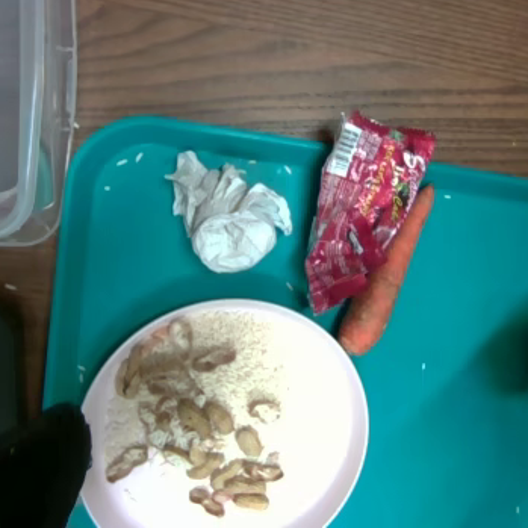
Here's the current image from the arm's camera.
The gripper is over the white tissue and must go to the red crinkled snack wrapper. Which way across the image should it move, left or right?
Right
If the image were flipped only top to bottom, which side of the red crinkled snack wrapper would the white tissue be on, left or right?
Left
